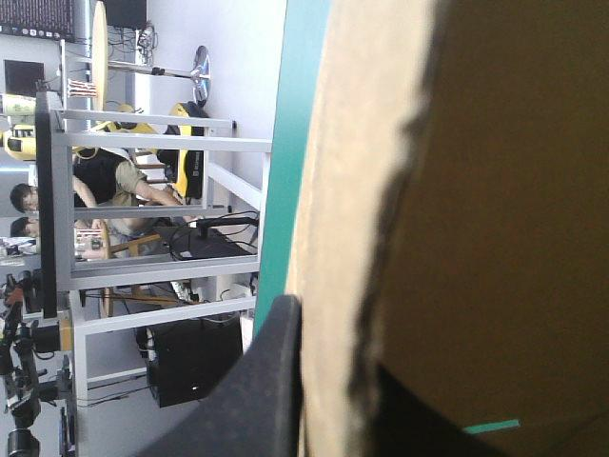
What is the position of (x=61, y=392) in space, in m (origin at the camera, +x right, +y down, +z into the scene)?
(-1.091, 0.855, 2.168)

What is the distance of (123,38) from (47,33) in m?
0.784

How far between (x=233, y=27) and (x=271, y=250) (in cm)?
282.5

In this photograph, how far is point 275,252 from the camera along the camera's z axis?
0.645 meters

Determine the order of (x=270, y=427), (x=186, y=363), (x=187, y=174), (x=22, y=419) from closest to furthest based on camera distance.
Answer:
(x=270, y=427) < (x=22, y=419) < (x=186, y=363) < (x=187, y=174)

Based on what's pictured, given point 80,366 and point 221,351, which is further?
point 221,351

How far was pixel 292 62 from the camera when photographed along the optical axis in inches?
22.45

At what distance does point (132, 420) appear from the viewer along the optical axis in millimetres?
2686

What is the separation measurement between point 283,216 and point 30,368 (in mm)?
1904

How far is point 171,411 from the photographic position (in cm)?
279.1

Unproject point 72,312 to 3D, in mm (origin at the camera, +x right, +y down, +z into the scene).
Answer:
(-974, 460, 2031)

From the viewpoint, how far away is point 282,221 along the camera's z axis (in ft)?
2.039

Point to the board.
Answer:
(496, 190)

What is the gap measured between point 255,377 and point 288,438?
1.8cm

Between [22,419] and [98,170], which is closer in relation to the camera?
[22,419]

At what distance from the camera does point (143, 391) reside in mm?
2761

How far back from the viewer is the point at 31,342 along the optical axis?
6.447 ft

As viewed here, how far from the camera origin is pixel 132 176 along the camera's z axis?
12.659 ft
